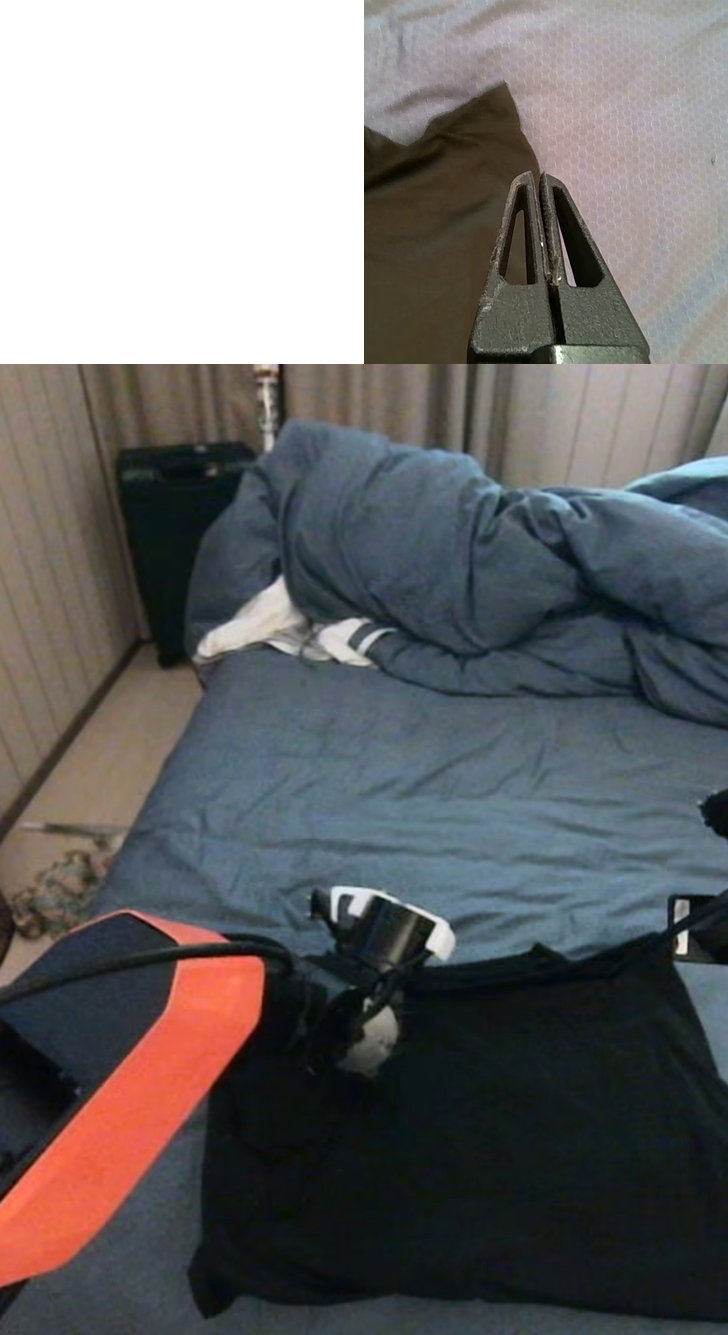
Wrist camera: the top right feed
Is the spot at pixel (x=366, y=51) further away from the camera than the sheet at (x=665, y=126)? no
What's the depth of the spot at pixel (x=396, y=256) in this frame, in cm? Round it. Depth: 24cm.
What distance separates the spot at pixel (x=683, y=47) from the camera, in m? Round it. 0.33m from the camera.
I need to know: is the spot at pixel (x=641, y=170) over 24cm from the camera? yes
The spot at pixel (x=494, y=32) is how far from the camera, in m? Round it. Around 0.29m.
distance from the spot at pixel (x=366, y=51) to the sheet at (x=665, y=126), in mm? Just about 273mm.
